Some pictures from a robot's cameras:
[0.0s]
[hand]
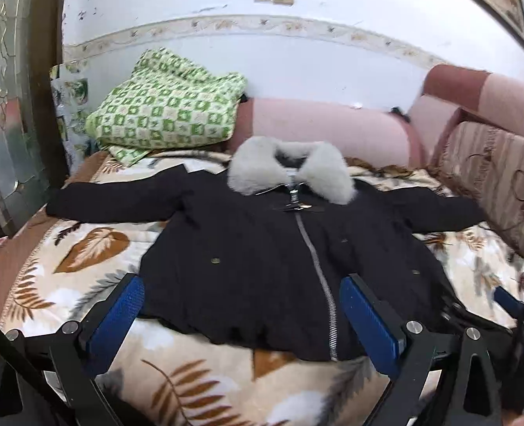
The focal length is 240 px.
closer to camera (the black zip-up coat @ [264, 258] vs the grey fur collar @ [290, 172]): the black zip-up coat
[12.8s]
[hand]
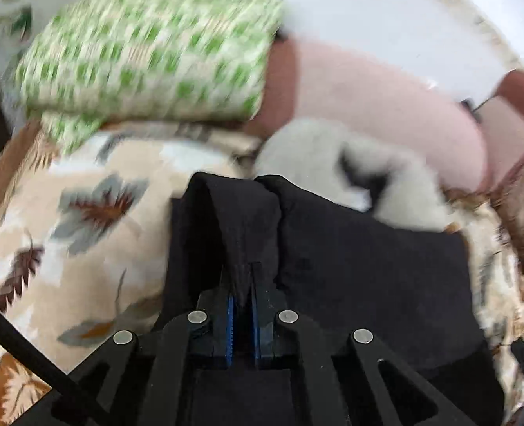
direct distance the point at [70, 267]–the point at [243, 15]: 0.437 metres
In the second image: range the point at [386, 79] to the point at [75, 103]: 0.631 metres
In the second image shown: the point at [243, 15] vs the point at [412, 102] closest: the point at [243, 15]
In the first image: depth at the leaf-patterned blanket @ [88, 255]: 0.363 metres
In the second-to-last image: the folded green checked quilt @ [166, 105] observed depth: 0.657 metres
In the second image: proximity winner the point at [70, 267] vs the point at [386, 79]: the point at [70, 267]
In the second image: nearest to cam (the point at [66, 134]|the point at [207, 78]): the point at [207, 78]
